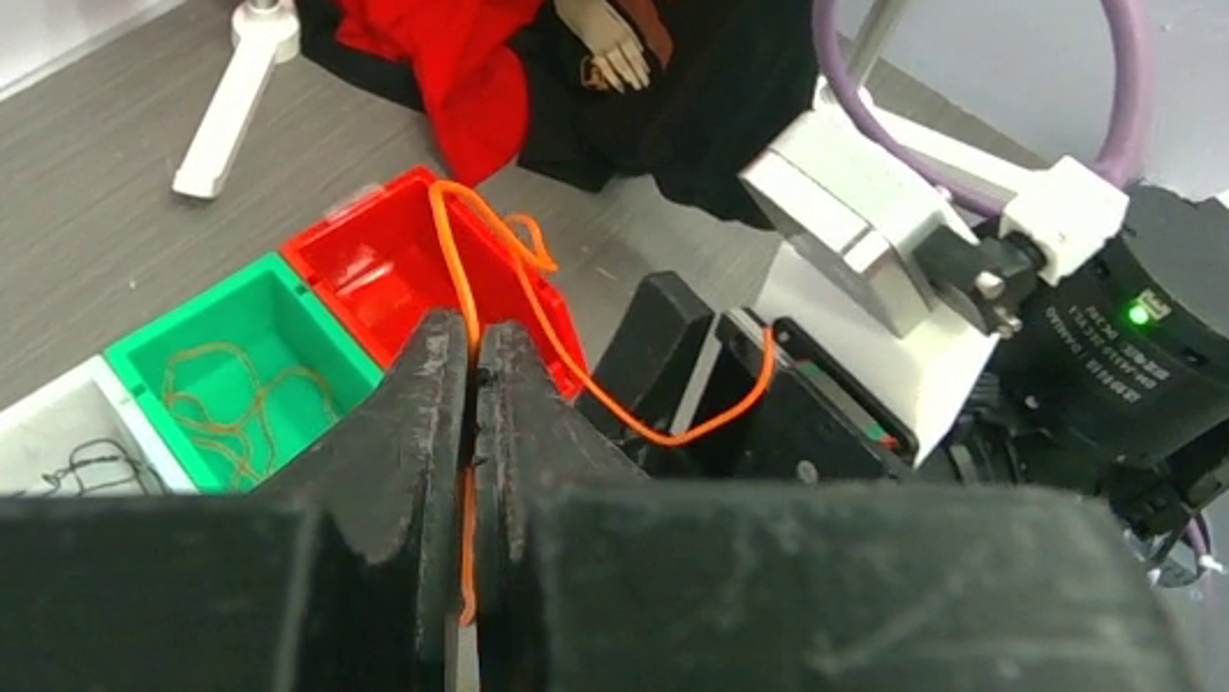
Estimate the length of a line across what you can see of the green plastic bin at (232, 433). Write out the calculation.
Physical span ≈ 12.0 cm
Edge pixels: (157, 433), (330, 312)
Apparent span = √((330 − 157)² + (433 − 312)²) = 211 px
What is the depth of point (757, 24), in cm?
53.4
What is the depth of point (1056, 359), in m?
0.258
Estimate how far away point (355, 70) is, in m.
0.837
